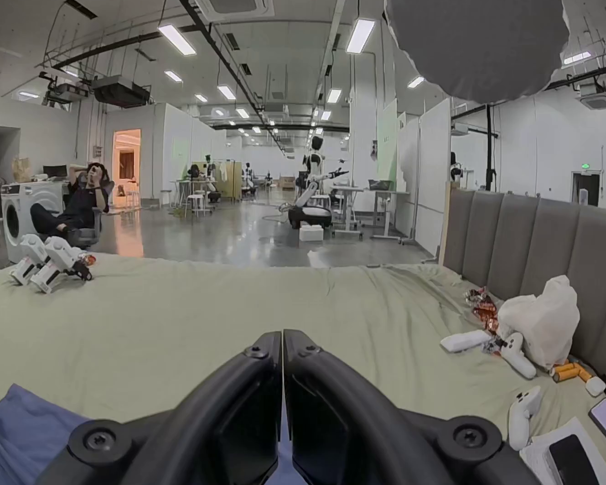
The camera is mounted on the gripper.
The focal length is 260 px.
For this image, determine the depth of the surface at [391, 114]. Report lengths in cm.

~356.6 centimeters

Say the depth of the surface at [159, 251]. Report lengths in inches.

~111.5 inches

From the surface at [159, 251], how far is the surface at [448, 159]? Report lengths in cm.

~341.5 centimeters

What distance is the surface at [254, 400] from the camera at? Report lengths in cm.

~7.5 centimeters

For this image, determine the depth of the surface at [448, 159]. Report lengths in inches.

~90.5 inches

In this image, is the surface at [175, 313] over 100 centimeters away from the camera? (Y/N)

N

